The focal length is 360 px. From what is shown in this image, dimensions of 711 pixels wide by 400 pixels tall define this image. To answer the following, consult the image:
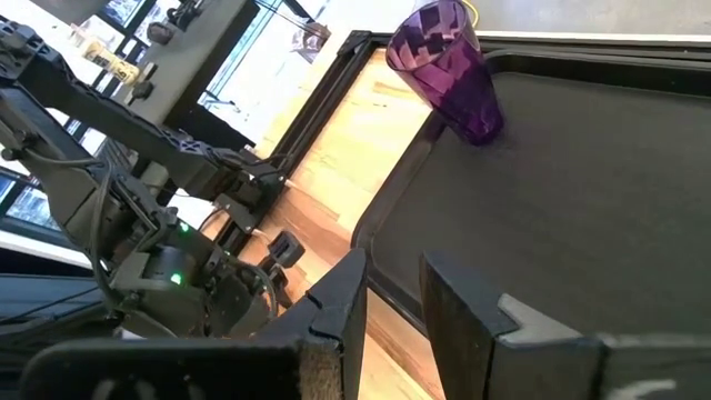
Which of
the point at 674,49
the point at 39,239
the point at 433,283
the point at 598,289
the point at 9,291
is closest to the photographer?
the point at 433,283

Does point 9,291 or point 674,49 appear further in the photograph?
point 9,291

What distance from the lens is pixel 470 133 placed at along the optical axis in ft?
1.445

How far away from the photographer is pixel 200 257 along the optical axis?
1.251ft

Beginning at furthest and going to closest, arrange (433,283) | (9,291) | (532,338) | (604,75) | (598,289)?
(9,291) → (604,75) → (598,289) → (433,283) → (532,338)

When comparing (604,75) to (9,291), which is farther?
(9,291)

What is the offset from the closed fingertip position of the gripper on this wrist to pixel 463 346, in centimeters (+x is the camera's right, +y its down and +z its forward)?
(1.0, 1.1, -3.6)

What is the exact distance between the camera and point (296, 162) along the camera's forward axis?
689 millimetres

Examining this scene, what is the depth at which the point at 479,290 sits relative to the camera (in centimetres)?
7.6

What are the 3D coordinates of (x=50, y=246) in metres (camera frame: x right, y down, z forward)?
(-2.674, 0.387, 3.047)

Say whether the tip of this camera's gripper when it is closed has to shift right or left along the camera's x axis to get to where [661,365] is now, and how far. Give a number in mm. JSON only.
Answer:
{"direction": "right", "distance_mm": 19}

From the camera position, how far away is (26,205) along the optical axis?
2842mm

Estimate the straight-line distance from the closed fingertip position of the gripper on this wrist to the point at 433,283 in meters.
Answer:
0.020

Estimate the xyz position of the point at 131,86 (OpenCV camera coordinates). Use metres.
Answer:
(-0.721, -0.358, 1.112)

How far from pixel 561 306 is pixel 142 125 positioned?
1.865 feet

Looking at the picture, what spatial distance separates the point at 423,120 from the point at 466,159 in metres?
0.110

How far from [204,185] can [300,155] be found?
18.7 centimetres

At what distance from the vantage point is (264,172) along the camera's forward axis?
2.171ft

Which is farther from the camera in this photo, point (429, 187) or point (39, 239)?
point (39, 239)

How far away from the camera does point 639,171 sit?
13.51 inches

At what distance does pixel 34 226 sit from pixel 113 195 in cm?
357.7

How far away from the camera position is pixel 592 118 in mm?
391

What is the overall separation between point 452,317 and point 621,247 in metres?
0.328

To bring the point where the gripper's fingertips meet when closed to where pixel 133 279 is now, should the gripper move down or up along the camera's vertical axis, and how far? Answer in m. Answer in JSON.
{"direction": "down", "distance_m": 0.049}

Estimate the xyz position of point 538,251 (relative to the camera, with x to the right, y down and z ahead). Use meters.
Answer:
(0.179, 0.052, 0.365)

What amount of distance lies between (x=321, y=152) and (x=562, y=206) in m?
0.414

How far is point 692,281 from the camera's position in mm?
287
